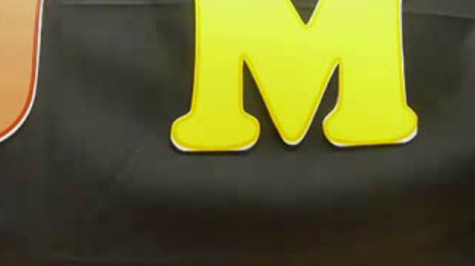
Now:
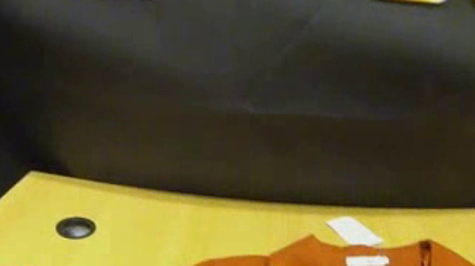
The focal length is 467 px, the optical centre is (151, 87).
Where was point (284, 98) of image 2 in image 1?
[99, 246]
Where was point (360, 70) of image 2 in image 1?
[170, 218]
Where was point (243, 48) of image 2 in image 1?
[55, 203]
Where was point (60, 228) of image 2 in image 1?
out of view
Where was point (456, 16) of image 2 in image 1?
[265, 160]
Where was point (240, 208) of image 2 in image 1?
out of view
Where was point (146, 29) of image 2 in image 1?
out of view
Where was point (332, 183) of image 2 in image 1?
out of view
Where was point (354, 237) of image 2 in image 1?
out of view
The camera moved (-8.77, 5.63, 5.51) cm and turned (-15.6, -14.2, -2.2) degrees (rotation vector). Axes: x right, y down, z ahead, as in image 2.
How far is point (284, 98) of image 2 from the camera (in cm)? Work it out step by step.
Same point in image 1: (99, 246)
Lens distortion: too large to triangulate
Depth: about 56.0 cm
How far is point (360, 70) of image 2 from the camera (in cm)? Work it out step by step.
Same point in image 1: (170, 218)
Lens distortion: too large to triangulate
Depth: about 52.5 cm
